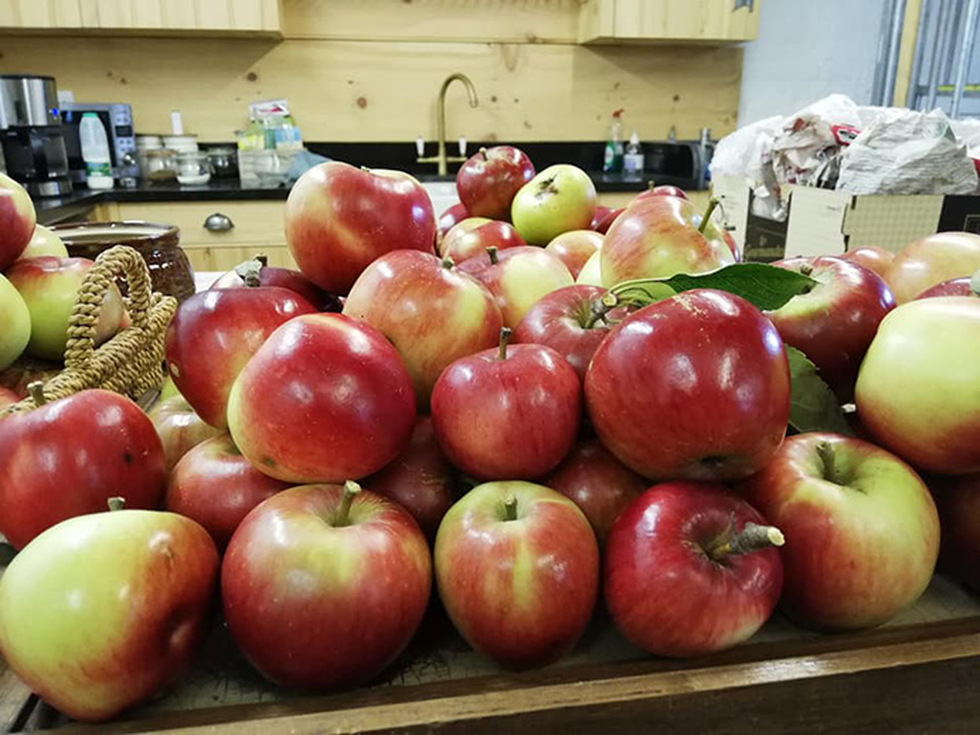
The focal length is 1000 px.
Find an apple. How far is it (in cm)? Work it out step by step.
Pixel: (325, 585)
Edge pixels: (237, 643), (417, 526)
Span in the image = √((417 − 237)² + (643 − 526)²) = 215 px
Real span ≈ 7.9 cm
Distance from the camera = focal length × real span / span in the image = 1000 × 7.9 / 215 = 36.7 cm
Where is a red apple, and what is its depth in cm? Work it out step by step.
Pixel: (690, 387)
Edge pixels: (588, 404), (786, 373)
Span in the image = √((786 − 588)² + (404 − 373)²) = 200 px
Real span ≈ 7.7 cm
Distance from the camera = focal length × real span / span in the image = 1000 × 7.7 / 200 = 38.5 cm
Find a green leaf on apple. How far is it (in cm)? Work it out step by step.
Pixel: (725, 279)
Edge pixels: (611, 289), (816, 282)
Span in the image = √((816 − 611)² + (289 − 282)²) = 205 px
Real span ≈ 9.2 cm
Distance from the camera = focal length × real span / span in the image = 1000 × 9.2 / 205 = 44.9 cm
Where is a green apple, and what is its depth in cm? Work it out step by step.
Pixel: (925, 384)
Edge pixels: (925, 299), (925, 469)
Span in the image = 469 − 299 = 170 px
Real span ≈ 7.0 cm
Distance from the camera = focal length × real span / span in the image = 1000 × 7.0 / 170 = 41.2 cm
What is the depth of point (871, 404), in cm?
43.4
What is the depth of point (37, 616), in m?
0.354
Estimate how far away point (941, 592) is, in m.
0.428
